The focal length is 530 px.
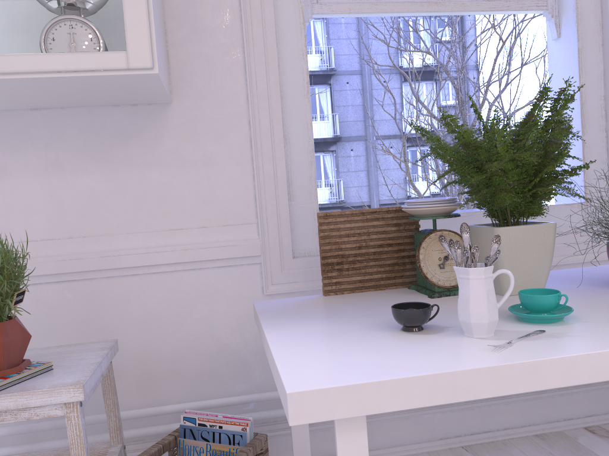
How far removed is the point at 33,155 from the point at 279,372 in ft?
3.97

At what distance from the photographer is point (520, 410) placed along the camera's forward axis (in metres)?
1.92

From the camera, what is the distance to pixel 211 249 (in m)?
1.71

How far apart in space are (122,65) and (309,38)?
4.11 meters

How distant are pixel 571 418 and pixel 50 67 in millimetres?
2023

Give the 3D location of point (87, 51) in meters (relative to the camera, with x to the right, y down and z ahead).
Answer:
(-0.52, -0.43, 1.27)

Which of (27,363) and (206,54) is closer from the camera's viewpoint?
(27,363)

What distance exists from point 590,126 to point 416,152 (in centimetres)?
337

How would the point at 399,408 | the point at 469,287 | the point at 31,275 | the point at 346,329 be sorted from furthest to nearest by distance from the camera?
1. the point at 31,275
2. the point at 346,329
3. the point at 469,287
4. the point at 399,408

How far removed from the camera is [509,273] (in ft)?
3.15

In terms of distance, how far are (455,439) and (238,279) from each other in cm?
94

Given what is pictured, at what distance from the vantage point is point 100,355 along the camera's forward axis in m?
1.35

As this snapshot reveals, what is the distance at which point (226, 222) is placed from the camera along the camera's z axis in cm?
174

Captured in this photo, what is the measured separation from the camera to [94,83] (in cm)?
137

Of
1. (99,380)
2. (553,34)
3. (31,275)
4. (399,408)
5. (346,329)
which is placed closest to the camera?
(399,408)

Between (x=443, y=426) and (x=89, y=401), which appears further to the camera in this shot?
(x=443, y=426)

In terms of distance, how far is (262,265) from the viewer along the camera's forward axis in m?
1.75

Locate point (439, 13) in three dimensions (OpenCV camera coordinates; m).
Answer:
(0.51, -0.81, 1.98)

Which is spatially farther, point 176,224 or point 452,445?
point 452,445

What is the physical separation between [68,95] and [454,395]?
1.28 meters

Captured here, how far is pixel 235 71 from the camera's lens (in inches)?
67.9

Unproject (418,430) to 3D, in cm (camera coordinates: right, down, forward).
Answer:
(40, 72, 186)

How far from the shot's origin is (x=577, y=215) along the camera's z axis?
199 centimetres
